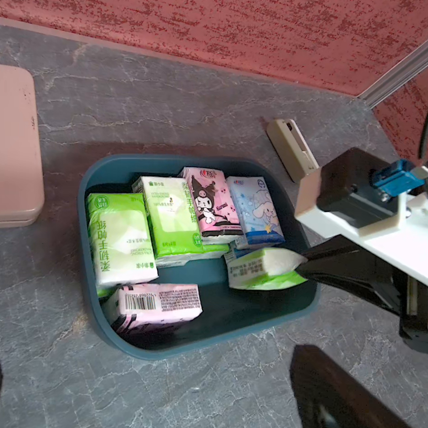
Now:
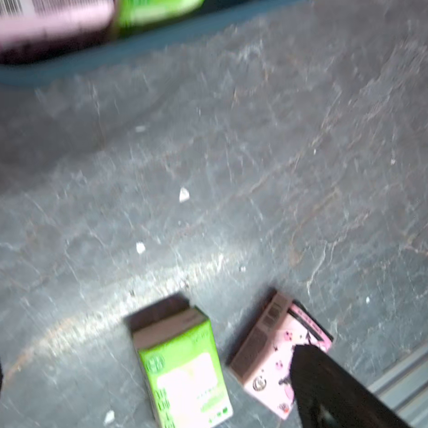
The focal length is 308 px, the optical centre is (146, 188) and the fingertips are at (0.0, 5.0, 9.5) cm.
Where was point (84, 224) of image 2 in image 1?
out of view
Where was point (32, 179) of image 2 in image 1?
[116, 426]
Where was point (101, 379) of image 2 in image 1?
out of view
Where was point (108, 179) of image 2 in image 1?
out of view
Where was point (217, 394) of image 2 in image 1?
out of view
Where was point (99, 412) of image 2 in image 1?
out of view
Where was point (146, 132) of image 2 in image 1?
[199, 392]
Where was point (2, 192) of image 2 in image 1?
out of view
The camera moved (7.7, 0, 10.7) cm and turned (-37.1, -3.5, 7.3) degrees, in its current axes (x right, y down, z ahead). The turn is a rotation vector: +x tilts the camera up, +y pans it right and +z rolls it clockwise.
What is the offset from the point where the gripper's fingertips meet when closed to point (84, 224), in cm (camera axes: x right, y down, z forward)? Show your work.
Same point in image 1: out of view, so can't triangulate
Estimated depth: about 20.7 cm
Right of the camera = (x - centre x) * depth / focal length = (84 - 146) * 20.7 / 308 = -4.2 cm
Down from the camera = (y - centre y) * depth / focal length = (224 - 188) * 20.7 / 308 = 2.4 cm
From the fingertips = (right, down, depth) - fingertips = (-4.2, 2.4, 20.7) - (0.0, 5.0, 9.5) = (-4.2, -2.6, 11.2) cm
Between the fingers? no
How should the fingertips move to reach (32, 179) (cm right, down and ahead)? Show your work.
Same point in image 1: (116, 426)
Lens distortion: small
Corrected for the turn = (116, 426) rotated by (37.1, 3.5, -7.3) degrees = (152, 192)
Parallax in x = 152 - 32 = 120 px
Pixels from centre = 152 - 146 = 6 px
Depth = (focal length * move right - pixels from centre * move ahead) / parallax = (308 * 7.7 - 6 * 10.7) / 120 = (2371.6 - 64.2) / 120 = 2307.4 / 120 = 19.2 cm
Right of the camera = (x - centre x) * depth / focal length = (32 - 146) * 19.2 / 308 = -7.1 cm
Down from the camera = (y - centre y) * depth / focal length = (179 - 188) * 19.2 / 308 = -0.6 cm
From the fingertips = (right, down, depth) - fingertips = (-7.1, -0.6, 19.2) - (0.0, 5.0, 9.5) = (-7.1, -5.6, 9.7) cm
Between the fingers? no
